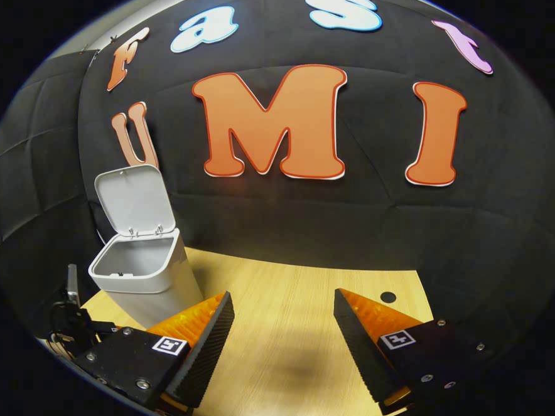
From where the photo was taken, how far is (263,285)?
27.23 inches

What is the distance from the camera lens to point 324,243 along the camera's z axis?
26.85 inches

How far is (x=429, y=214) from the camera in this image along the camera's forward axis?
516 mm

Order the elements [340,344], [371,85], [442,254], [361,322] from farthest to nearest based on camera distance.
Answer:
1. [442,254]
2. [340,344]
3. [371,85]
4. [361,322]

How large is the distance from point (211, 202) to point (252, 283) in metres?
0.364

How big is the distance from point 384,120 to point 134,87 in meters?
0.811

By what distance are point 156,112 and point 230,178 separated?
14.60 inches

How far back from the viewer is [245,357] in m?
0.407

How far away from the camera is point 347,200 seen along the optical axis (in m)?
0.561

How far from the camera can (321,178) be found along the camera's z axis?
53.7 cm

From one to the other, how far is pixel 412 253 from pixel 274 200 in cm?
57.1

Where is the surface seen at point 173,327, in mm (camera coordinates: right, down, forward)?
(-62, 80, 88)

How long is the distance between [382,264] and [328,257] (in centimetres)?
22.6

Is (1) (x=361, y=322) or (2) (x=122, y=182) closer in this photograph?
(1) (x=361, y=322)

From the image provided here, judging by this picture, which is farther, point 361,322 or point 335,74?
point 335,74

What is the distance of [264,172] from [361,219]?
1.110ft

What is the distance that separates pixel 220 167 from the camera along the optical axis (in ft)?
1.902

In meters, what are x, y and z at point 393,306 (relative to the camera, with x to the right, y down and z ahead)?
(0.419, 0.398, 0.552)

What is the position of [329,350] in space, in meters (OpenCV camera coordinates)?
(0.149, 0.460, 0.424)

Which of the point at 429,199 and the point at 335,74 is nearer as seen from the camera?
the point at 335,74

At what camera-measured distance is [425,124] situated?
1.220 ft

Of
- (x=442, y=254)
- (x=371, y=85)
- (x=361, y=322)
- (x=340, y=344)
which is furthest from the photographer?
(x=442, y=254)

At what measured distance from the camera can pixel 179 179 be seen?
2.099 ft
